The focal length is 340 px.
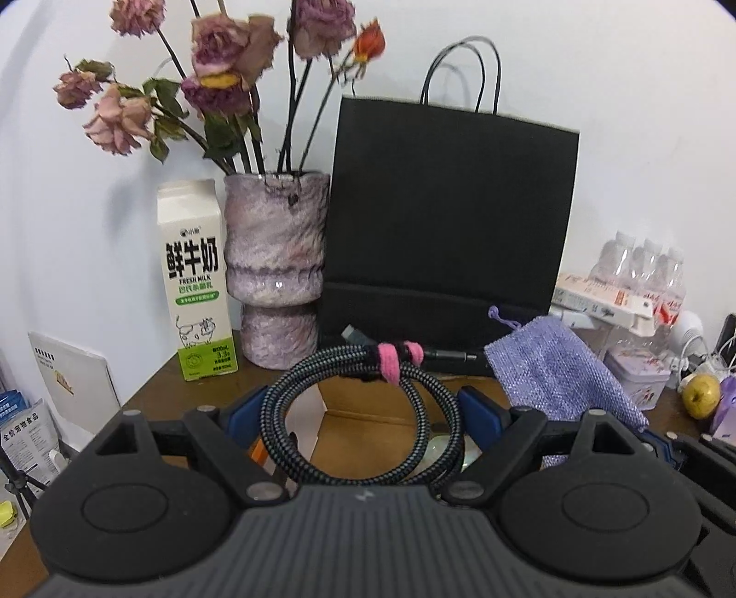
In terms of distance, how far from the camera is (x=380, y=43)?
0.191 m

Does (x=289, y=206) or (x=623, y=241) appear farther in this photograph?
(x=623, y=241)

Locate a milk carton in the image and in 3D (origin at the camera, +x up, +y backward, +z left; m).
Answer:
(198,285), at (0.024, -0.350, 0.187)

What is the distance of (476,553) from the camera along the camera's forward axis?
0.042m

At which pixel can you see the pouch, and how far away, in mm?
(556, 372), 165 mm

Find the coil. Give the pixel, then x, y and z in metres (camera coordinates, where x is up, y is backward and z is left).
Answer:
(368, 428), at (-0.126, -0.342, -0.003)

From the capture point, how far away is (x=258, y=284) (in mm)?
367

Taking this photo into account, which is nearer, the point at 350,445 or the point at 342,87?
the point at 350,445

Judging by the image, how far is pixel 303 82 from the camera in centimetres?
26.6

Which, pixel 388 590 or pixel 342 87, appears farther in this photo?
pixel 342 87

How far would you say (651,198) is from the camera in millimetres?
378

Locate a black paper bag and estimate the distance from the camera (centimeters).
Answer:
[451, 221], 33.5 centimeters

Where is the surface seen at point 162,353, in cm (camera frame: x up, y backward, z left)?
(-9.5, -60.0, 40.8)

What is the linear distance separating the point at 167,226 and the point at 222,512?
1.115 feet

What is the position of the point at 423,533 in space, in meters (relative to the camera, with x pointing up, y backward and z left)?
(-0.038, -0.048, -0.010)

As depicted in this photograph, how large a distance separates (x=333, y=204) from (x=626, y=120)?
17.89 inches

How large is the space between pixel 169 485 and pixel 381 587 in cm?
4.4

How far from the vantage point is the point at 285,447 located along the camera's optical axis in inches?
4.47

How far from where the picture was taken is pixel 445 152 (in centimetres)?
31.1

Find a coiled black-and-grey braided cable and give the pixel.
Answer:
[331,361]

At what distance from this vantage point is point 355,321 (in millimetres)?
387

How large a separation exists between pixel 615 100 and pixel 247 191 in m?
0.523
